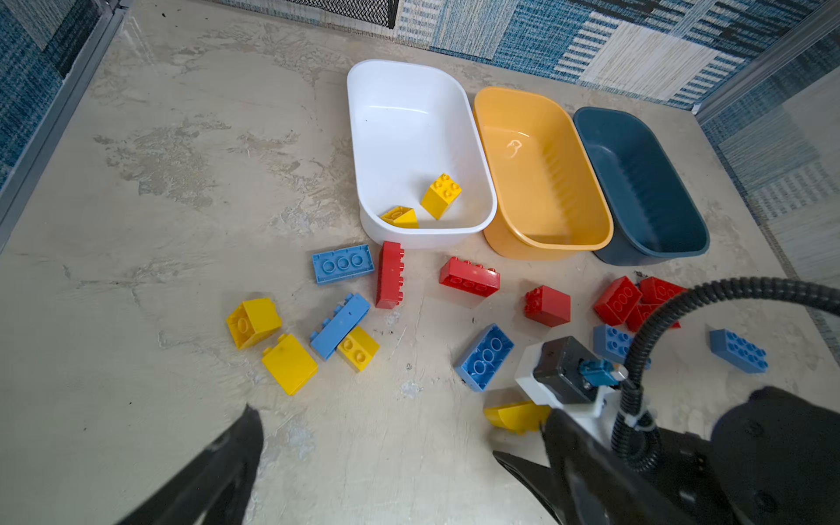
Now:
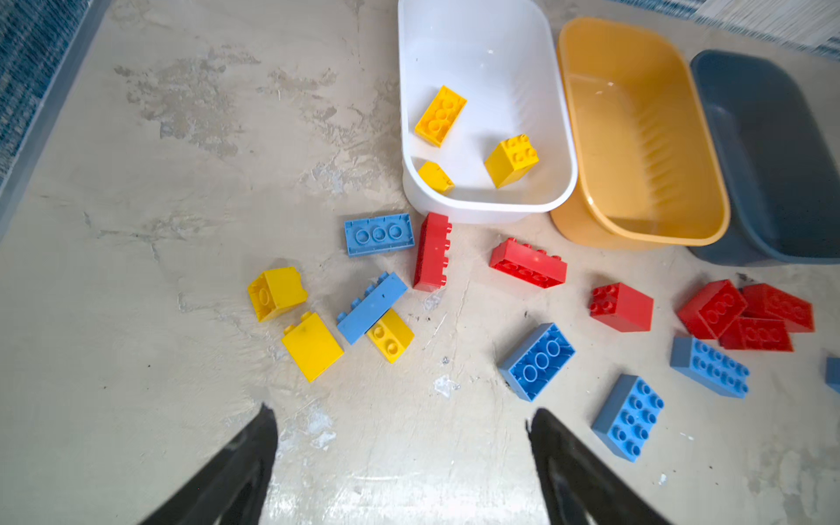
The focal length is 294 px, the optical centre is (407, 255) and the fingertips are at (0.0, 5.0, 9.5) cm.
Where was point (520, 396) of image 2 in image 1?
[474, 389]
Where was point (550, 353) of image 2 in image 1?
[494, 349]
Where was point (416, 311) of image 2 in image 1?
[380, 327]
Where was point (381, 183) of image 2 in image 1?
[342, 221]
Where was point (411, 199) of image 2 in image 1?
[368, 232]
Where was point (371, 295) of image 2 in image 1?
[339, 314]
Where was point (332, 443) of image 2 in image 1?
[311, 454]
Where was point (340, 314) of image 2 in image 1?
[312, 333]
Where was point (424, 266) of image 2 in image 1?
[383, 286]
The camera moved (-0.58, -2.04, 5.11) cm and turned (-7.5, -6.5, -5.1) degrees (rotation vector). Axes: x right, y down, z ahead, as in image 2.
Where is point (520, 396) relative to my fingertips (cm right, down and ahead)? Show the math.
Same point in image 1: (474, 389)
Lens distortion: small
Corrected for the turn = (474, 389) rotated by (7.5, 6.5, 5.1) degrees = (495, 355)
Disparity in y = 355 - 396 = -41 px
Pixels from centre = 355 - 255 = 100 px
Depth = (focal length * move down - pixels from centre * move ahead) / disparity = (294 * (-2.04) - 100 * 5.11) / (-41) = (-599.76 - 511) / (-41) = -1110.76 / (-41) = 27.1 cm
Right of the camera ≈ 10.5 cm
Down from the camera ≈ 12.2 cm
Offset = (right, down, depth) - fingertips = (10.5, 12.2, 27.1) - (0.0, 5.0, 9.5) = (10.5, 7.2, 17.6) cm
Between the fingers? no
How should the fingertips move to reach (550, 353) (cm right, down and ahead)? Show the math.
Same point in image 1: (494, 349)
Lens distortion: small
Corrected for the turn = (494, 349) rotated by (7.5, 6.5, 5.1) degrees = (521, 320)
Disparity in y = 320 - 353 = -33 px
Pixels from centre = 320 - 255 = 65 px
Depth = (focal length * move down - pixels from centre * move ahead) / disparity = (294 * (-2.04) - 65 * 5.11) / (-33) = (-599.76 - 332.15) / (-33) = -931.91 / (-33) = 28.2 cm
Right of the camera ≈ 13.8 cm
Down from the camera ≈ 8.9 cm
Offset = (right, down, depth) - fingertips = (13.8, 8.9, 28.2) - (0.0, 5.0, 9.5) = (13.8, 3.9, 18.7) cm
Between the fingers? no
